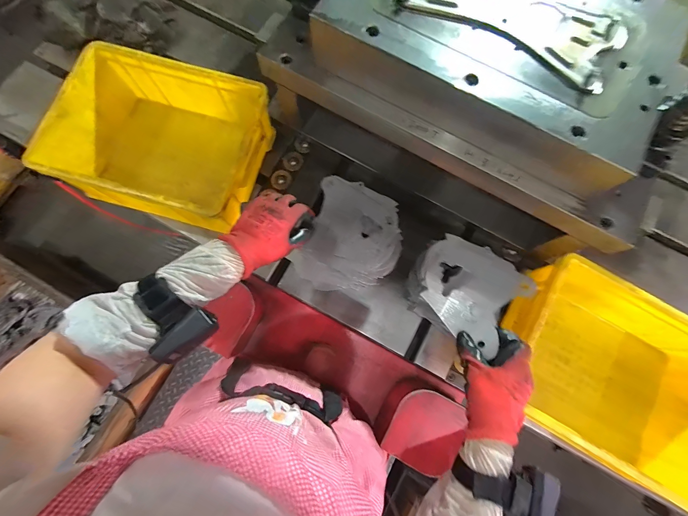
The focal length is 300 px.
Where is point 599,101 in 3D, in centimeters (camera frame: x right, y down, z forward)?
(34.2, -20.9, 39.5)

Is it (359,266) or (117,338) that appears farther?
(359,266)

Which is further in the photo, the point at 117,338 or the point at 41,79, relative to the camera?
the point at 41,79

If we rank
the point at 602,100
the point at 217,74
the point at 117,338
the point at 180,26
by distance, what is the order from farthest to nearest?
the point at 180,26 → the point at 217,74 → the point at 602,100 → the point at 117,338

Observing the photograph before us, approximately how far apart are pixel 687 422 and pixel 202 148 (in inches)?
41.39

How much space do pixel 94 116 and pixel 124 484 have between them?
2.224 ft

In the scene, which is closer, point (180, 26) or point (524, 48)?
point (524, 48)

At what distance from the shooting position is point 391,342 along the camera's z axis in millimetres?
569

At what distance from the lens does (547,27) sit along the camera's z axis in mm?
416

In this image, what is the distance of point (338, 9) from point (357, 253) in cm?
34.5

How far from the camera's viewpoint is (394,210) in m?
0.484

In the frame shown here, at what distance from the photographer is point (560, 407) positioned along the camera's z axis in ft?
1.853

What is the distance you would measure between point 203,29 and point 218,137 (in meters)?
0.312

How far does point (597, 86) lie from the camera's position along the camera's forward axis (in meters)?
0.393

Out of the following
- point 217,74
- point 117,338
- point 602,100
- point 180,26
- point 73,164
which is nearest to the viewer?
point 117,338

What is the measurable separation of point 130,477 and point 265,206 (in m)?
0.288

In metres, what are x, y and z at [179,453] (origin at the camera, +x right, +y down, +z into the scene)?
(-0.108, 0.128, 0.193)

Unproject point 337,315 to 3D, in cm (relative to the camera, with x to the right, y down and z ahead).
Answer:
(-1.2, 11.2, 57.6)

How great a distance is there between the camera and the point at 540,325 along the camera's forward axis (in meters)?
0.452

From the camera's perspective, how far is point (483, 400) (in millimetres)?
346

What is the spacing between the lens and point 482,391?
350 mm

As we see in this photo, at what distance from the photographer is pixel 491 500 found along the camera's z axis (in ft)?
1.009

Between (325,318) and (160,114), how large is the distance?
0.543m
